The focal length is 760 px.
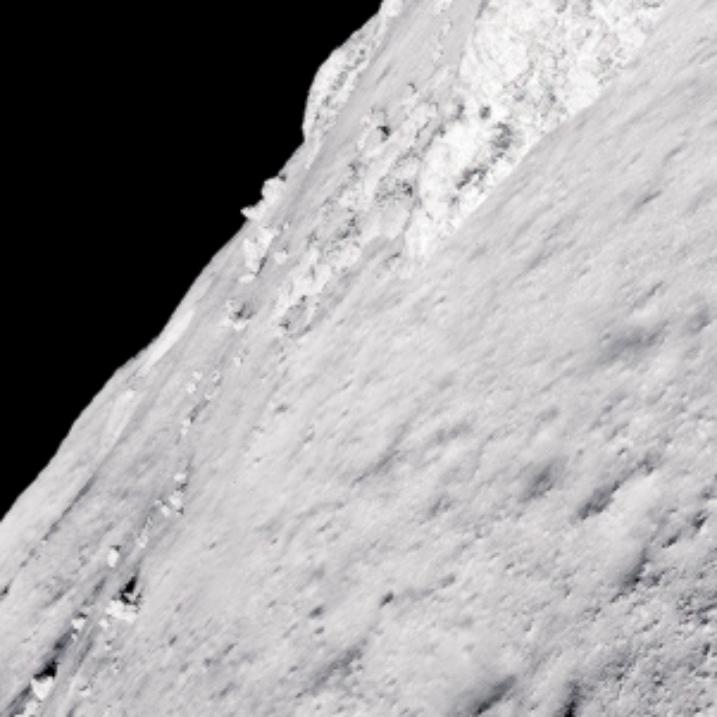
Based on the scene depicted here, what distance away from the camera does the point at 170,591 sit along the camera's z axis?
65.4 feet

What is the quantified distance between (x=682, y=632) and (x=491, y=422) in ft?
15.4

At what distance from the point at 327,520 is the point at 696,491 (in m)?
8.05

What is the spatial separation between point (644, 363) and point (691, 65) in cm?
534

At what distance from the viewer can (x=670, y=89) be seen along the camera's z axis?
10906mm

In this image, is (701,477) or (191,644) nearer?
(701,477)

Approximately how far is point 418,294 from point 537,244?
354 cm

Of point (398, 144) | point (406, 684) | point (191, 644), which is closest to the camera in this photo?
point (406, 684)

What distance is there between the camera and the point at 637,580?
7.34 meters

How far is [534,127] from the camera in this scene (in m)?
13.7

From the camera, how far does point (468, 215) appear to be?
14.9 meters

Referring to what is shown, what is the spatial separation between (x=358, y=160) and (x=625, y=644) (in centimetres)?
1756

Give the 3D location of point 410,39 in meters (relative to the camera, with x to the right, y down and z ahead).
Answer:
(1.65, -10.14, 23.03)

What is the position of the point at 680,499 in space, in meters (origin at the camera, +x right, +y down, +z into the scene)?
(3.15, 1.36, 7.30)

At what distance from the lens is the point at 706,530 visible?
6.85 metres

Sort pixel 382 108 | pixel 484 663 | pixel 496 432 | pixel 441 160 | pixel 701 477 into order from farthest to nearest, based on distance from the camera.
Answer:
pixel 382 108 → pixel 441 160 → pixel 496 432 → pixel 484 663 → pixel 701 477

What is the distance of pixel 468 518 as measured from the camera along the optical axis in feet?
34.2

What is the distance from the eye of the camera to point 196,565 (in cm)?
1900

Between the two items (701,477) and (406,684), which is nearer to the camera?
(701,477)

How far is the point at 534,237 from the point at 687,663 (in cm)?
758

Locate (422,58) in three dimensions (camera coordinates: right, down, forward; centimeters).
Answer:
(184, -863, 2087)

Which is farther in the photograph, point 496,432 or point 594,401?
point 496,432

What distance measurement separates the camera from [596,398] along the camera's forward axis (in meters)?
9.16
